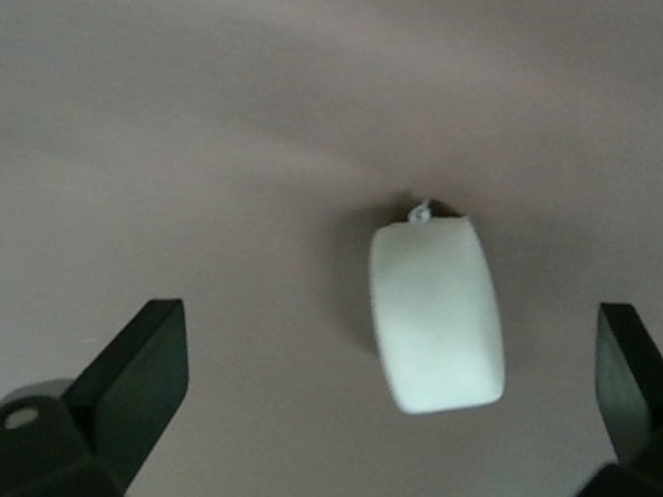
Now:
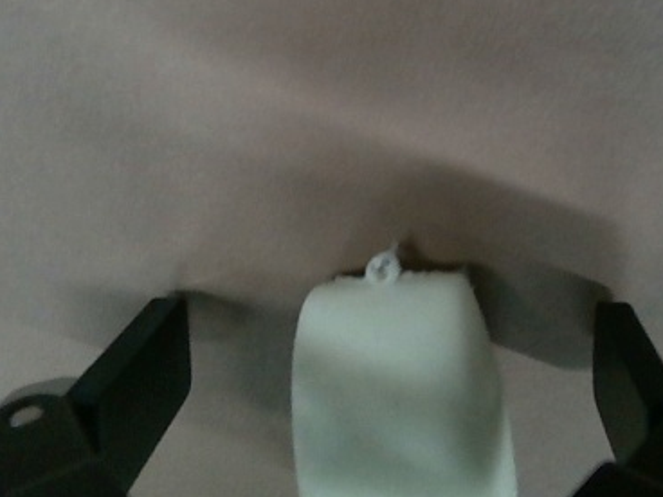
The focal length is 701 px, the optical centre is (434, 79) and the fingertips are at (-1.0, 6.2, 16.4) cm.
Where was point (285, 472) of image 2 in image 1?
[364, 352]
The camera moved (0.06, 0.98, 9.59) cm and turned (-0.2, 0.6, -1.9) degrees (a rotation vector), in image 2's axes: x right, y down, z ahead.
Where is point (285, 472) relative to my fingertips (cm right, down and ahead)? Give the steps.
Match in image 1: (364, 352)
Lens distortion: small
Corrected for the turn = (364, 352) rotated by (0.2, -0.6, 1.9) degrees = (348, 347)
Parallax in y = 347 - 472 = -125 px
Pixels from centre = 347 - 79 = 268 px
Depth = (focal length * move down - pixels from centre * move ahead) / parallax = (701 * 0.98 - 268 * 9.59) / (-125) = (686.98 - 2570.12) / (-125) = -1883.14 / (-125) = 15.1 cm
Right of the camera = (x - centre x) * depth / focal length = (285 - 434) * 15.1 / 701 = -3.2 cm
Down from the camera = (y - centre y) * depth / focal length = (472 - 79) * 15.1 / 701 = 8.5 cm
Offset = (right, down, depth) - fingertips = (-3.2, 8.5, 15.1) - (-1.0, 6.2, 16.4) = (-2.2, 2.3, -1.3) cm
Between the fingers? no
